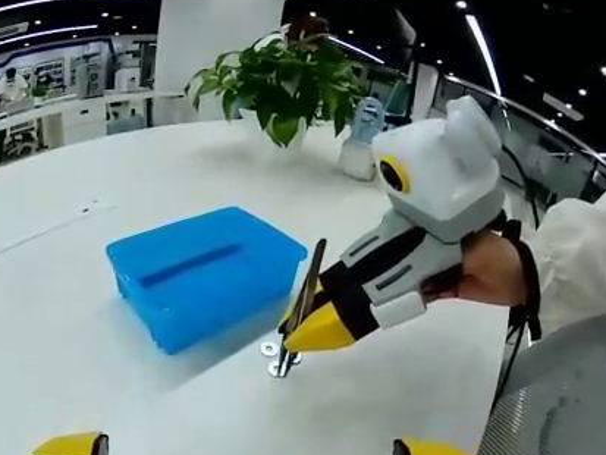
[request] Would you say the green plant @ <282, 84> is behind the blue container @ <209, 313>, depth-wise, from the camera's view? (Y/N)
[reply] Y
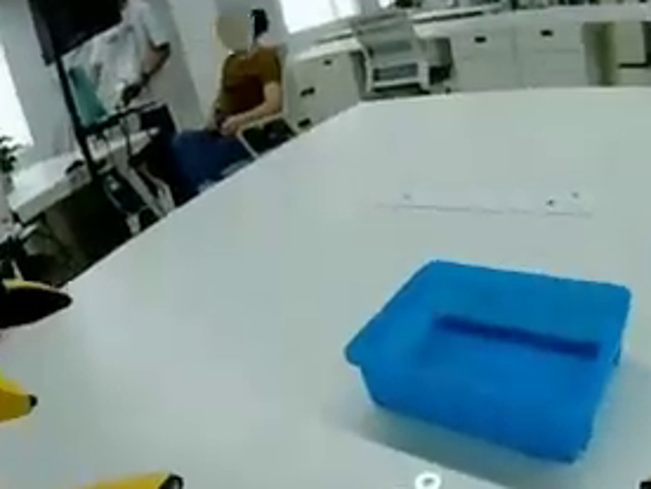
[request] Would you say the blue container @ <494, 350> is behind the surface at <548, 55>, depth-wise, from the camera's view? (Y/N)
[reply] N
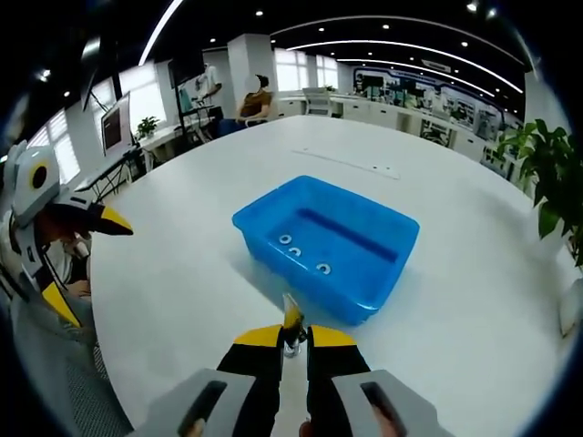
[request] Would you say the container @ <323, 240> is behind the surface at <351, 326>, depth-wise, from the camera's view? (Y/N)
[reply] Y
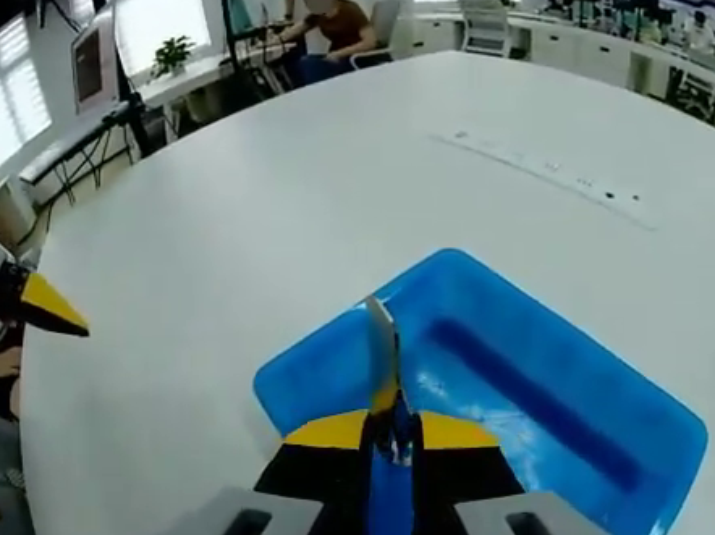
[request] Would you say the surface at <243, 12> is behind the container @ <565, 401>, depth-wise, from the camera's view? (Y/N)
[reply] Y
